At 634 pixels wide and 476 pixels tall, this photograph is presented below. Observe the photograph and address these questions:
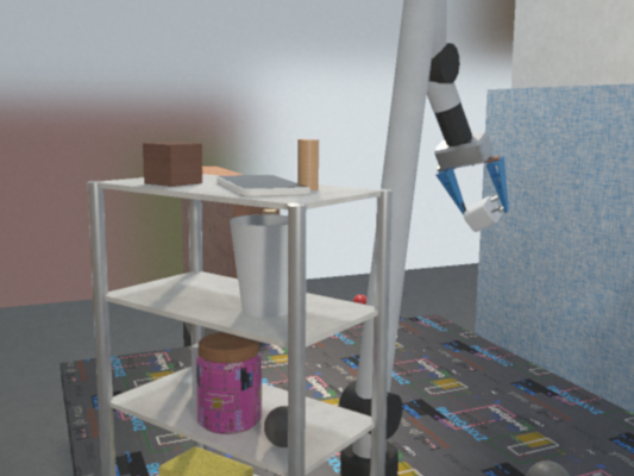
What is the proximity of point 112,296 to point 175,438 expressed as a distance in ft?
1.09

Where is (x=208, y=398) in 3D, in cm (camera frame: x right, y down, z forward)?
(-11.7, 17.4, 74.7)

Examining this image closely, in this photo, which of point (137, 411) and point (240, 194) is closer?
point (240, 194)

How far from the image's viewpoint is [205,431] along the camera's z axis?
763 mm

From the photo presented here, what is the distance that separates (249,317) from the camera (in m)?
0.73

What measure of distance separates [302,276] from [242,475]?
363mm

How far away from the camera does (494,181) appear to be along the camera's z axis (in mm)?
1082

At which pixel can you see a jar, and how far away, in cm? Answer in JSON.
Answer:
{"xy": [228, 383], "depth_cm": 73.9}

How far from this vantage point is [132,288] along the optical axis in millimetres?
847

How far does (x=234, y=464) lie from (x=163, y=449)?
173mm

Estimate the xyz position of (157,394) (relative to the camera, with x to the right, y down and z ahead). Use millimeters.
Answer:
(-199, 195, 862)

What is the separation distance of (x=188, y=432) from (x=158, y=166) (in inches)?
11.66

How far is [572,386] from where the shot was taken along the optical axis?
1240mm

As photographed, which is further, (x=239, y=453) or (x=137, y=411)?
(x=137, y=411)

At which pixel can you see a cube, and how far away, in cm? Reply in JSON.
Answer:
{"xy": [173, 163], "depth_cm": 75.0}

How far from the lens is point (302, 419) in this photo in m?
0.65

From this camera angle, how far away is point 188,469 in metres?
0.88

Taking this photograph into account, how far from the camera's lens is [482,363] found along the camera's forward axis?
4.436 feet
